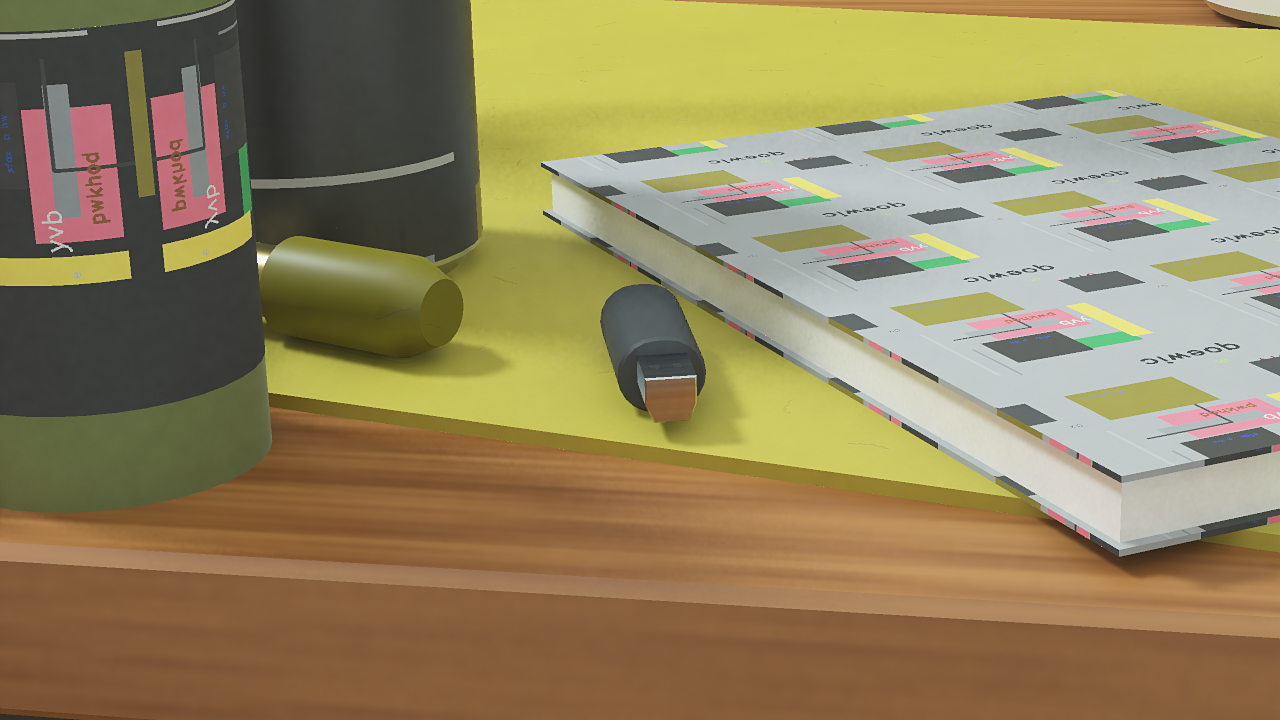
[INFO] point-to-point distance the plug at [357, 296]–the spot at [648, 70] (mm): 264
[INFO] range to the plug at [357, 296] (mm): 391
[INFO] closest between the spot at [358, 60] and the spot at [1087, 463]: spot at [1087, 463]
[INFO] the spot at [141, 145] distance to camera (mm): 328
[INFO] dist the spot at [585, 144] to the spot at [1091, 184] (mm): 144
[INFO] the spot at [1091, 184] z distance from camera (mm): 453
